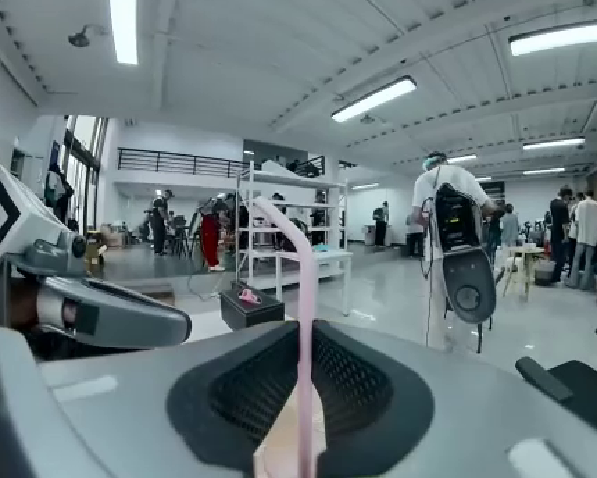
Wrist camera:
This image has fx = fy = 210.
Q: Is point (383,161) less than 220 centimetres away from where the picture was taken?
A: No.
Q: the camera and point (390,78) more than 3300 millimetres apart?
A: No.
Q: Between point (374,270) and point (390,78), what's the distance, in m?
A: 3.636
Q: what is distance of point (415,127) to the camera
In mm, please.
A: 3242
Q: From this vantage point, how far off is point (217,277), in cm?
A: 337.6
